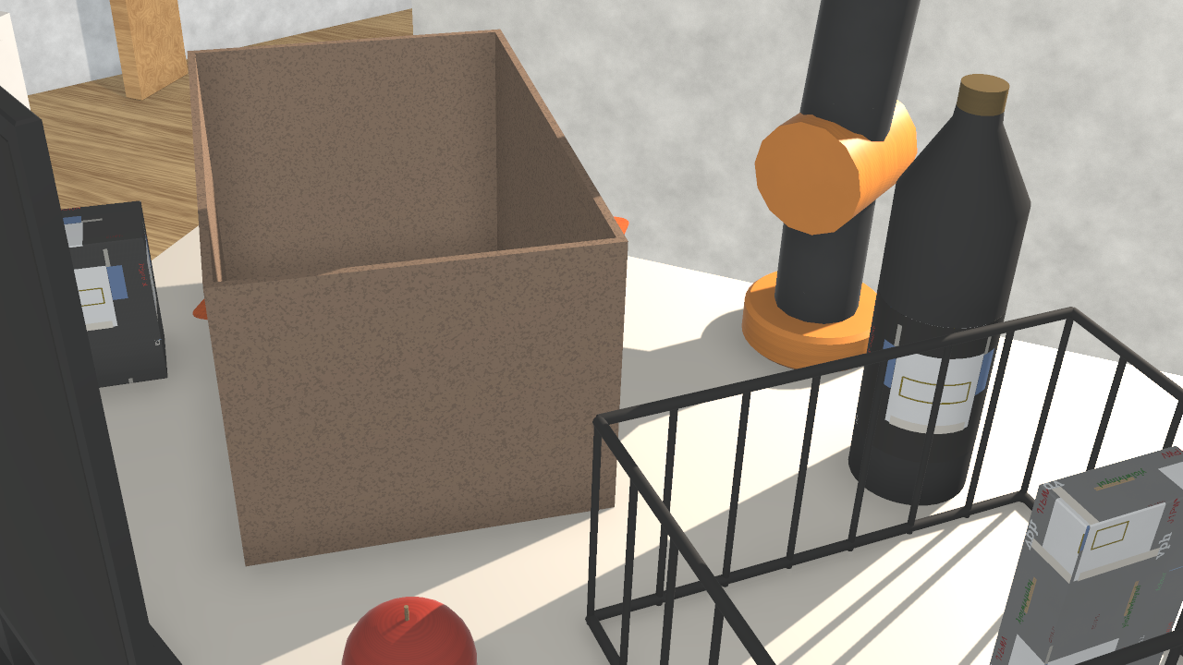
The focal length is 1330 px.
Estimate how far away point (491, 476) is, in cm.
91.5
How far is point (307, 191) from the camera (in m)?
1.173
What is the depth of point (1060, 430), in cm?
105.5
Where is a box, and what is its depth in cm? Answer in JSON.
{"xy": [117, 292], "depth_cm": 102.5}
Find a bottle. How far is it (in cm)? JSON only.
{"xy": [942, 295], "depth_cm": 87.7}
